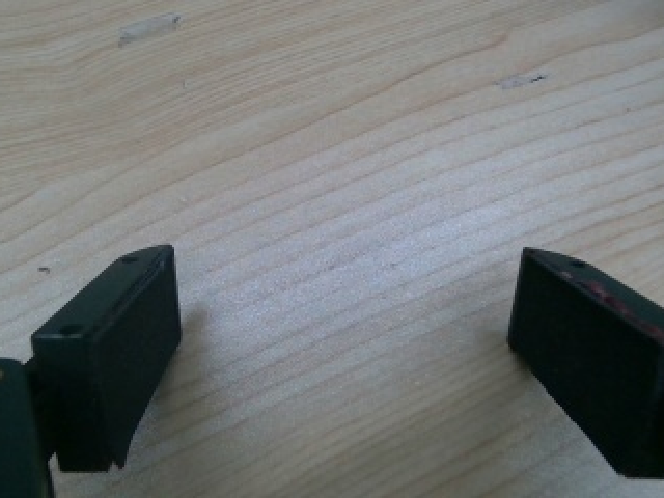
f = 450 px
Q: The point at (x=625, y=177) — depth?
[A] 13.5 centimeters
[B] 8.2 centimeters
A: A
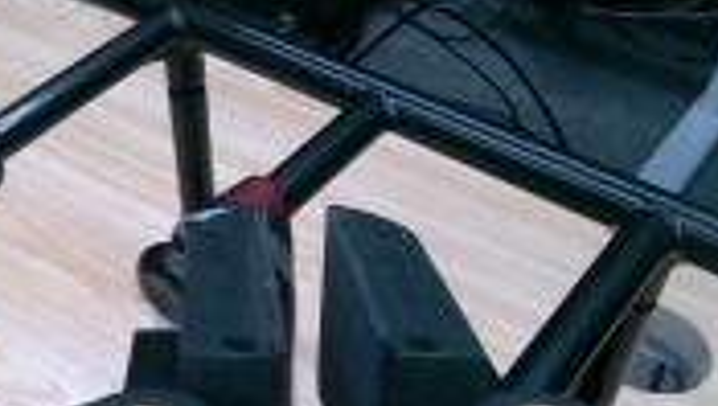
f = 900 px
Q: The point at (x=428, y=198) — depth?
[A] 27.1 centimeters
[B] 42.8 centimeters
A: B
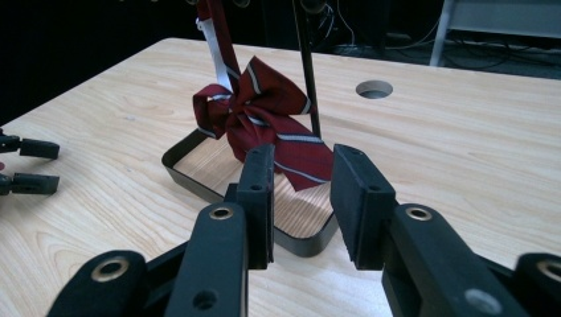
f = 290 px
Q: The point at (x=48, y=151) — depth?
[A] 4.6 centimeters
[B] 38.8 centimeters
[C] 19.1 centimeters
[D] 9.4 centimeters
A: B
